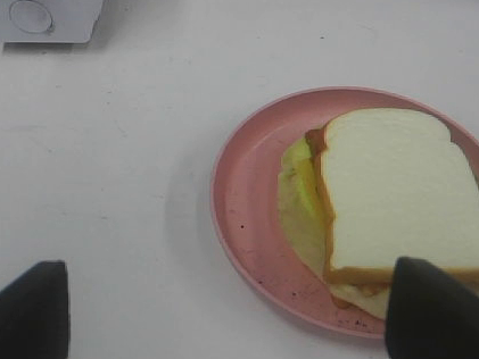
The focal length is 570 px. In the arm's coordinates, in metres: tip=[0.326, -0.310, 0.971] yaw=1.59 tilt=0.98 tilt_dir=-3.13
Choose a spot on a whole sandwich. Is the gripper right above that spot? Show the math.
Whole sandwich: at (398, 201)
Where the gripper would land: below the image
Offset right in the image ≈ 0.113 m
Offset up in the image ≈ 0.134 m
Image right, in the arm's axes = (cos(yaw), sin(yaw)) = (cos(1.59), sin(1.59)) = (-0.019, 1.000)
Image up, in the arm's axes = (-sin(yaw), cos(yaw)) = (-1.000, -0.019)
Move = offset right × image right + offset up × image up = 0.113 × (-0.019, 1.000) + 0.134 × (-1.000, -0.019) = (-0.136, 0.110) m
Target = tip + move = (0.326, -0.310) + (-0.136, 0.110) = (0.190, -0.200) m
Length of the move = √((-0.136)² + 0.110²) = 0.175 m
Lined up (within 0.02 m)? 0.175 ≥ 0.02, so no
